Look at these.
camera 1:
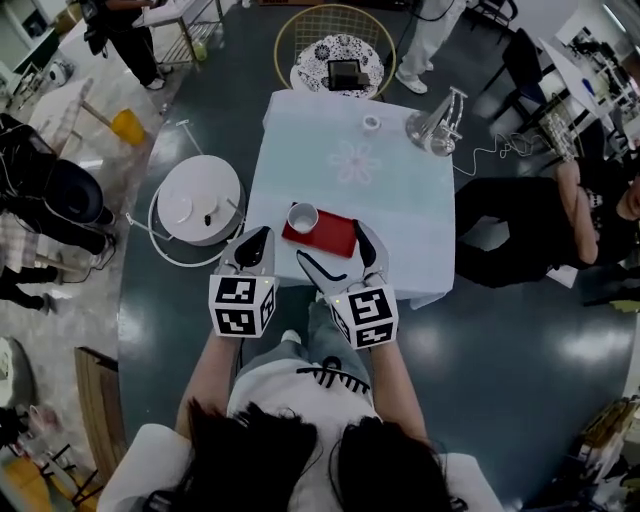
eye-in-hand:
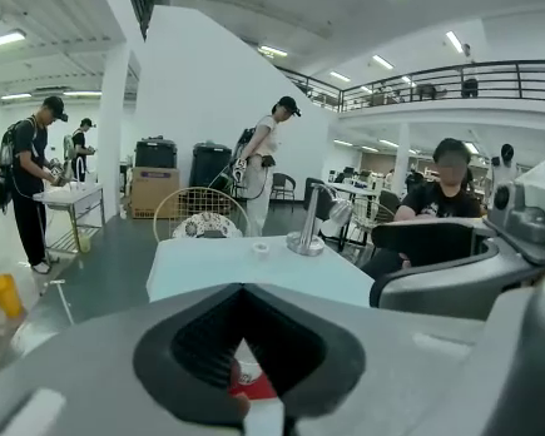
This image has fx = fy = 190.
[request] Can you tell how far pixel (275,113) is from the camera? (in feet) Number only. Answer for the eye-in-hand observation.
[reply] 5.2
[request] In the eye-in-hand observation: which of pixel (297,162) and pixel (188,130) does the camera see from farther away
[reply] pixel (297,162)
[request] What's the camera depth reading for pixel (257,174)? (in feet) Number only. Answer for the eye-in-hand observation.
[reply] 5.4
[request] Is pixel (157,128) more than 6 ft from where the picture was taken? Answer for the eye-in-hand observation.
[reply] Yes.
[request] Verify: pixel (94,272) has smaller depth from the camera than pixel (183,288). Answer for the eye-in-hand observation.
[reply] No.
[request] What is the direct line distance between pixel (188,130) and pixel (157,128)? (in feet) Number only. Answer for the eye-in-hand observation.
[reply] 1.7
